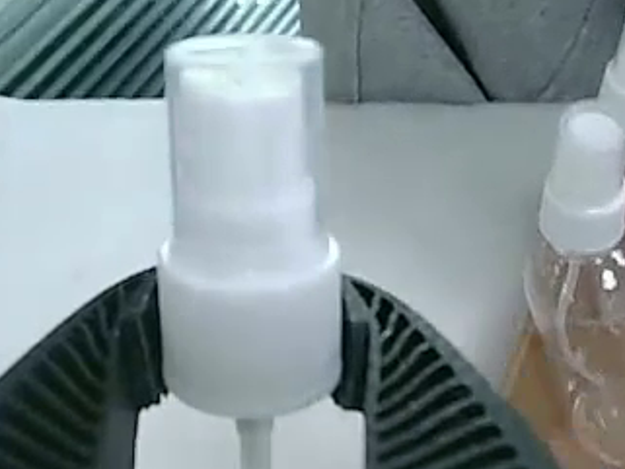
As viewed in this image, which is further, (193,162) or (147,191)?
(147,191)

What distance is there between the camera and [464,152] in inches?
18.94

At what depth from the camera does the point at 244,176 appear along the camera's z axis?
0.377 ft

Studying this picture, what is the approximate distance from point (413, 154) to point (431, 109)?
0.122 ft

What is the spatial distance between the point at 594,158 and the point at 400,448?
6.04 inches

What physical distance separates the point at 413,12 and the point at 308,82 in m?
0.36

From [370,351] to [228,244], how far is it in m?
0.02

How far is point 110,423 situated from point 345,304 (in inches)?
1.64

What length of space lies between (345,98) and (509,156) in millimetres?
110

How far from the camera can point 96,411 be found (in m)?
0.10

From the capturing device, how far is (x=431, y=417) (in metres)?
0.10

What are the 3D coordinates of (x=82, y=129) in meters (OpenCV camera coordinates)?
(-0.170, -0.078, 0.640)

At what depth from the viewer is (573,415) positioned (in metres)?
0.33

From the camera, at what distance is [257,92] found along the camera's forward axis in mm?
111

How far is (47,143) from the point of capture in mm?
645

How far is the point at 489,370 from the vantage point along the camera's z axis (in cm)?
37.5

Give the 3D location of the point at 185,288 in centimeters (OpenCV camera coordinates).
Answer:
(-1.8, 0.8, 12.2)

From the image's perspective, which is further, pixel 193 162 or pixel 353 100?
pixel 353 100

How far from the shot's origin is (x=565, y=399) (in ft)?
1.07

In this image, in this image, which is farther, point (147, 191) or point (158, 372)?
point (147, 191)

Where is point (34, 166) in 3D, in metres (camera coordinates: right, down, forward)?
(-0.201, -0.049, 0.624)
